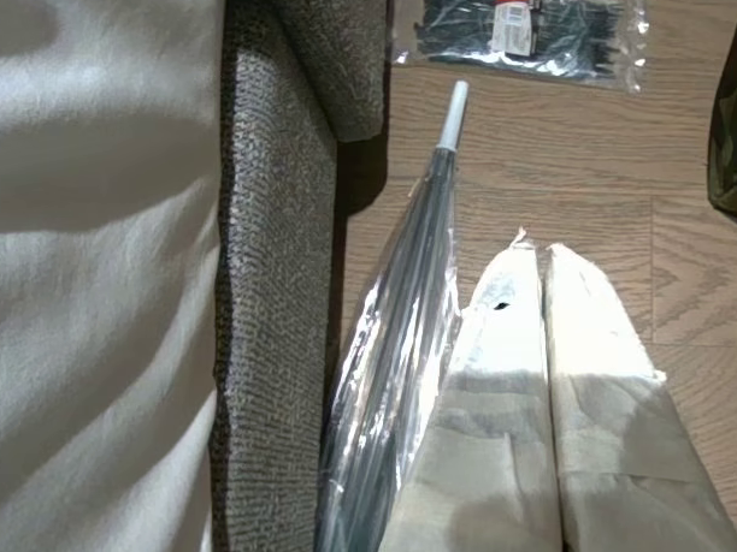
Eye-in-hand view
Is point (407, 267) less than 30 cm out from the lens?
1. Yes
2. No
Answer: 2
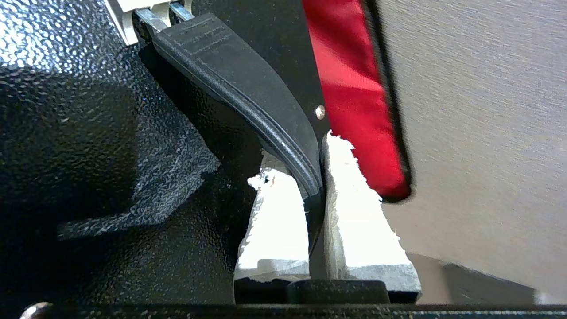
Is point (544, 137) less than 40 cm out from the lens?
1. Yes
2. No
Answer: 1
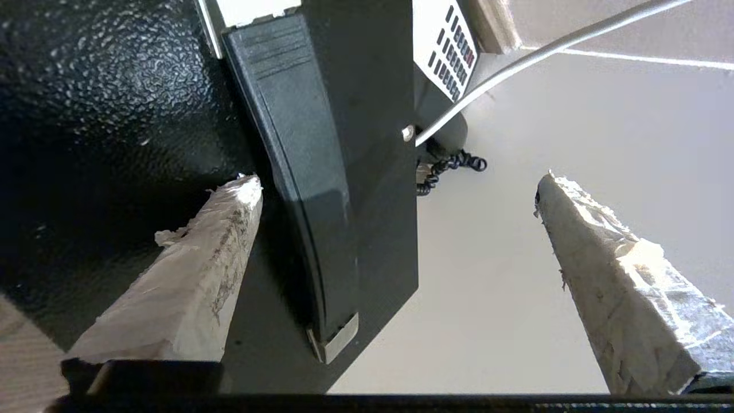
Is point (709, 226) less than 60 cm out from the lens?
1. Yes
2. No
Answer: 1
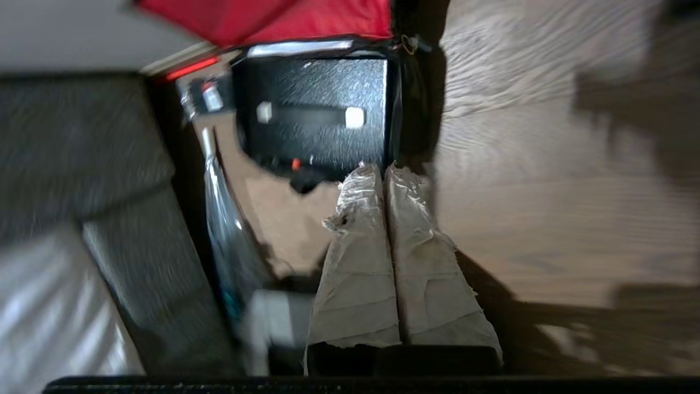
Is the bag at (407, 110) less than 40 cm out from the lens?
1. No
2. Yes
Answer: 1
